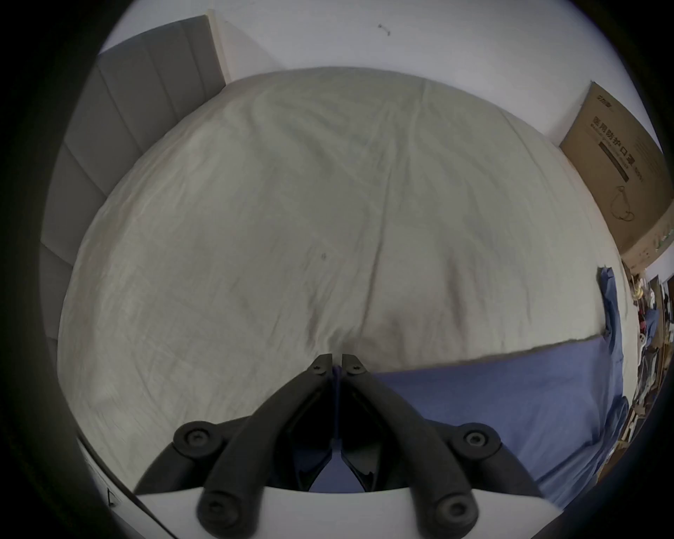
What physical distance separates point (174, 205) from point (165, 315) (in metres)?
0.126

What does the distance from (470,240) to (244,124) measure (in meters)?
0.336

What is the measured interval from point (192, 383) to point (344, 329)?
113 millimetres

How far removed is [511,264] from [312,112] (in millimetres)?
316

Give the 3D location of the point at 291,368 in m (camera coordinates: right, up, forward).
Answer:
(-0.027, -0.058, 0.105)

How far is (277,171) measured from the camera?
17.3 cm

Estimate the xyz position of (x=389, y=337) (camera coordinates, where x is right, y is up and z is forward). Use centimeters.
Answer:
(3.1, -4.1, 11.3)

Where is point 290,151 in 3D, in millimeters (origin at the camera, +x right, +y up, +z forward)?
(-51, 129, 187)

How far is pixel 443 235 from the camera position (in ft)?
0.465

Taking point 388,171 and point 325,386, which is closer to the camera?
point 325,386

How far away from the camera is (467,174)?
0.580ft

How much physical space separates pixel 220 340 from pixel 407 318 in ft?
0.398

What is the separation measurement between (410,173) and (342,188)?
72 millimetres

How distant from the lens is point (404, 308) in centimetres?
12.0

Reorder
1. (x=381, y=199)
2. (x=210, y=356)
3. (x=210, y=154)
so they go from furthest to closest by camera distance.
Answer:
(x=210, y=154) > (x=381, y=199) > (x=210, y=356)

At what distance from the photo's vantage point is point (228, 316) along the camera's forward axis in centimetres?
11.8

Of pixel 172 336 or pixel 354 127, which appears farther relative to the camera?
pixel 354 127

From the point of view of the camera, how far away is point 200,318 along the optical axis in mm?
116

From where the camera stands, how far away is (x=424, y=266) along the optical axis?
5.17 inches

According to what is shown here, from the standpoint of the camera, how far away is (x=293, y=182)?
0.165m

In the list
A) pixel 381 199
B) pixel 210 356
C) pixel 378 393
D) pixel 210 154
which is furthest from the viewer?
pixel 210 154

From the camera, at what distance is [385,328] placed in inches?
4.53
